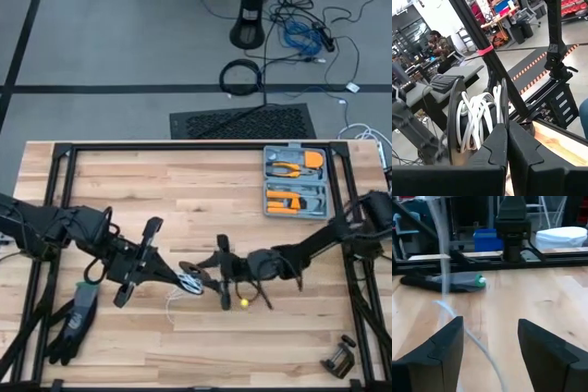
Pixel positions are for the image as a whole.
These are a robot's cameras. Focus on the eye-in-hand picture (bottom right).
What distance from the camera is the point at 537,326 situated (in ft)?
0.310

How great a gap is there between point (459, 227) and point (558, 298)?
9.952 ft

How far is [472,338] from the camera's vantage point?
0.893 ft

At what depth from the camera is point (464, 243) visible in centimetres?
271.1

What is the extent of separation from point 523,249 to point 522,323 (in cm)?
42.9

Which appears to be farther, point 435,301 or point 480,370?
point 435,301

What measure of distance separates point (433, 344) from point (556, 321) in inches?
10.85

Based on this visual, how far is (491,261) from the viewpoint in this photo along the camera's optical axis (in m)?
0.542

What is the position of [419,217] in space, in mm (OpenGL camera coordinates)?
(-826, 897, -2017)

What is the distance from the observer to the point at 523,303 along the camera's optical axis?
358mm

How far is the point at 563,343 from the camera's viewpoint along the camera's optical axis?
0.076 meters

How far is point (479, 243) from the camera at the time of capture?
1.858 m

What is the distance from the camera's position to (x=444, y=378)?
0.204 ft

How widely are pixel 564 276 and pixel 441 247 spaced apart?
12.85 inches

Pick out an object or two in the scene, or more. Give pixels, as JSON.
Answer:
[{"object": "hanging cord", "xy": [444, 283]}]

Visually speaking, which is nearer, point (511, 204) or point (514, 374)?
point (514, 374)

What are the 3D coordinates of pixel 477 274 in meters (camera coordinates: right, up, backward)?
(-0.030, 0.044, -0.400)

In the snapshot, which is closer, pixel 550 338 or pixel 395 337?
pixel 550 338
